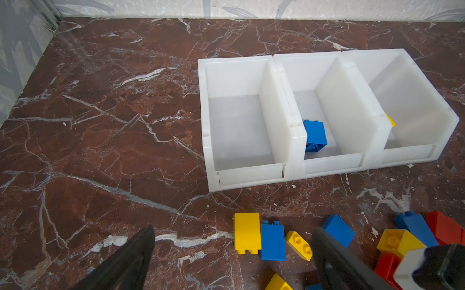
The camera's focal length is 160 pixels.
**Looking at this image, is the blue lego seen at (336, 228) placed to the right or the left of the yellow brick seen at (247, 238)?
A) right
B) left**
A

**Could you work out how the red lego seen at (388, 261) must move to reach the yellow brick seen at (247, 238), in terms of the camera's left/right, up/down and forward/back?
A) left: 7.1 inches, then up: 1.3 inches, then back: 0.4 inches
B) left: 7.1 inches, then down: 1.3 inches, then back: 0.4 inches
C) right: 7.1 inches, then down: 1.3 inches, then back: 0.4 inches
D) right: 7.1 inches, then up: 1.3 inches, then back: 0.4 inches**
A

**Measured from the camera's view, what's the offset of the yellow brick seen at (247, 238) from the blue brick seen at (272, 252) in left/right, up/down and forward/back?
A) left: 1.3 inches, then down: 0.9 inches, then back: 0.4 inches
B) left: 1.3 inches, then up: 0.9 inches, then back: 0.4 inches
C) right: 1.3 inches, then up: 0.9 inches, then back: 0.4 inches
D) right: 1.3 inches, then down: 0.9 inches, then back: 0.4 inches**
B

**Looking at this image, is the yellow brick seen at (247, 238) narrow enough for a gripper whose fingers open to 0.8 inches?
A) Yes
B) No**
B

